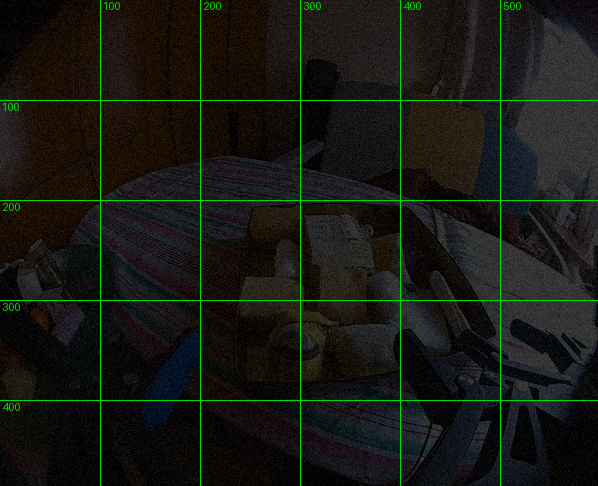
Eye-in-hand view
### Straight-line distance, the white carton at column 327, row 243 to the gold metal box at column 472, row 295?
About 0.201 m apart.

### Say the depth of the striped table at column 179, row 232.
It's roughly 0.390 m from the lens.

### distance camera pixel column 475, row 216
0.524 m.

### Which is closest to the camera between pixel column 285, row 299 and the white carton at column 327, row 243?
The nearer one is pixel column 285, row 299.

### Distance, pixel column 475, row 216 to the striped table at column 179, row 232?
I get 0.769 m.

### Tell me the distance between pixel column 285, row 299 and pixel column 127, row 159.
0.801 m

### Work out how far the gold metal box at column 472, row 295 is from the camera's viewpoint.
0.225 m from the camera.

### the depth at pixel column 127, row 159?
Pixel column 127, row 159 sits about 0.589 m away.

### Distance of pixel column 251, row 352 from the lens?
Estimated at 0.223 m.

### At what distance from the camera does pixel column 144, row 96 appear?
Around 0.525 m.

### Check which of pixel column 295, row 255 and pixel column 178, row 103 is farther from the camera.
Pixel column 178, row 103 is farther.

